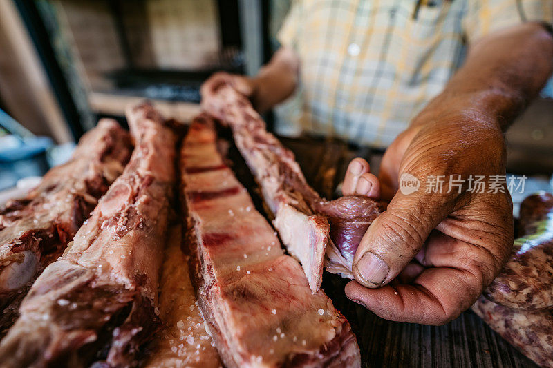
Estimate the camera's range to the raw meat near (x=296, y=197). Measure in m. around 0.330 meters
